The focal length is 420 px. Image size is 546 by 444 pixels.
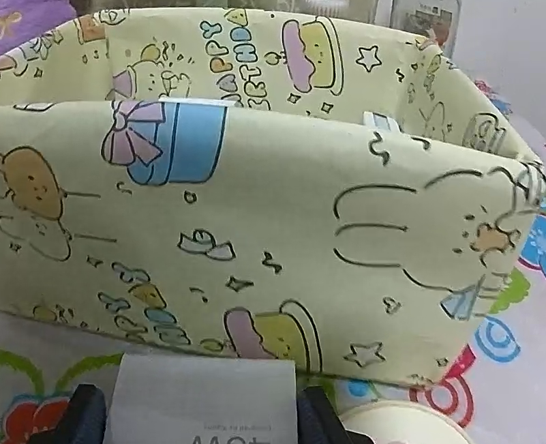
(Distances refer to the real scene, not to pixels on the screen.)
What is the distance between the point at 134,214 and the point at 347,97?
0.517 ft

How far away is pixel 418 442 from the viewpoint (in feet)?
0.402

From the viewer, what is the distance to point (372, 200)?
95 mm

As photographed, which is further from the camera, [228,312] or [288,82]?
[288,82]

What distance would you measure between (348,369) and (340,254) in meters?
0.053

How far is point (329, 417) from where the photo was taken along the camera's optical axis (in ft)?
0.316

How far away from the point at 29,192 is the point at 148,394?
0.212ft

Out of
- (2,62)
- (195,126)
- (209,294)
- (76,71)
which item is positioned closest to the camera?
(195,126)

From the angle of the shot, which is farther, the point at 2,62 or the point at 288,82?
the point at 288,82

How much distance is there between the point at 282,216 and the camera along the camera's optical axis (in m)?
0.101

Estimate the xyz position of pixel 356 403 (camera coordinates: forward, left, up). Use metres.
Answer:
(0.142, -0.033, -0.064)

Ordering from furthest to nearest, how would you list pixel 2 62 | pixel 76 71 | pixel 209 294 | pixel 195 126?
pixel 76 71 → pixel 2 62 → pixel 209 294 → pixel 195 126

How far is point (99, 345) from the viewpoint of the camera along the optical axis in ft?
0.489

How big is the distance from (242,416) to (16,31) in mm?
503

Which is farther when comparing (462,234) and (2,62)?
(2,62)

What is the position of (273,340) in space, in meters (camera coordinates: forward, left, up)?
(0.132, 0.000, -0.038)

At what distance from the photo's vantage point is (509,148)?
104mm

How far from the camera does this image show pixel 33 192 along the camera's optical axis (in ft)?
0.329

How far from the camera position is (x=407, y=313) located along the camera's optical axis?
0.117 metres

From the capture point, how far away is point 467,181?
89mm

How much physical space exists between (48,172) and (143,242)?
0.032 meters

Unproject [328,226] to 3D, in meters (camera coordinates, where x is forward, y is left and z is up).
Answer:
(0.101, -0.013, -0.001)

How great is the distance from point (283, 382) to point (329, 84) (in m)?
0.165
